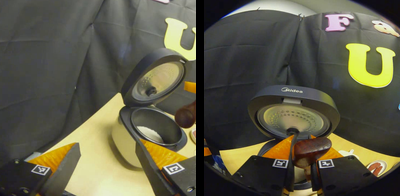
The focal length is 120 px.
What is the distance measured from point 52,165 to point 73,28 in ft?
2.925

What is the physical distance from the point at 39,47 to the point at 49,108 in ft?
1.699

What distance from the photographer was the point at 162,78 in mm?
393

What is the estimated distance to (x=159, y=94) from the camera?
0.460m

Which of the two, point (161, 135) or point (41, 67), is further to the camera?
point (41, 67)

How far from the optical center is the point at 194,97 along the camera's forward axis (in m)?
0.727

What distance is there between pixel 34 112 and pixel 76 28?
770mm

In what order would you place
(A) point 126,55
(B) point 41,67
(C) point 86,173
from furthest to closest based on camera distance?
(A) point 126,55
(B) point 41,67
(C) point 86,173

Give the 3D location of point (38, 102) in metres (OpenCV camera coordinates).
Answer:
(-0.423, 0.044, 0.752)

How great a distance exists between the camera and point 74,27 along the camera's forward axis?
27.23 inches

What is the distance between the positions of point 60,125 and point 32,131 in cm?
30.4

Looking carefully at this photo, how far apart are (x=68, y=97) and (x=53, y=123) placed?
0.300 meters

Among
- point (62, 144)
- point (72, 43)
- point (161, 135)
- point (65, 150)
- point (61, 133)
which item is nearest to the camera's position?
point (65, 150)

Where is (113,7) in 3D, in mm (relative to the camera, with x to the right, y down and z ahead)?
(118, -888, 707)

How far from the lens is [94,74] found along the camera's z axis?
1.024m

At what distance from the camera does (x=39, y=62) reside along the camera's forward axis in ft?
2.061

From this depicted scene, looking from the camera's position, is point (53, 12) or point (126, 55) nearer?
point (53, 12)

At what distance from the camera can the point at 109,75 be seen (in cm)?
100.1

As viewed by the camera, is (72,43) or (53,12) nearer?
(53,12)

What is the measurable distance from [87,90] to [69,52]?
1.552 feet

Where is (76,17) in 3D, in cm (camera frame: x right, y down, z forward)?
(-17.4, -66.2, 65.0)

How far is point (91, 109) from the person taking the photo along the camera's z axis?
121.5 cm

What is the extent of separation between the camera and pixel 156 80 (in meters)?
0.398
